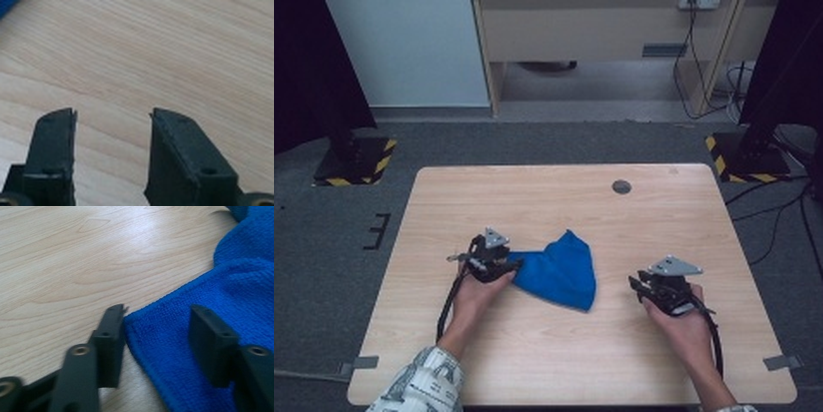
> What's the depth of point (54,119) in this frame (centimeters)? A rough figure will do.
Its depth is about 9 centimetres.
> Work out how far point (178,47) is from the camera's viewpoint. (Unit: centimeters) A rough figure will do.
That's 19 centimetres.
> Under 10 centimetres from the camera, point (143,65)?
nope
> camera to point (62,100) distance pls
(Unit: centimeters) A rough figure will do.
16 centimetres from the camera.
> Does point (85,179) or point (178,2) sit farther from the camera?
I think point (178,2).
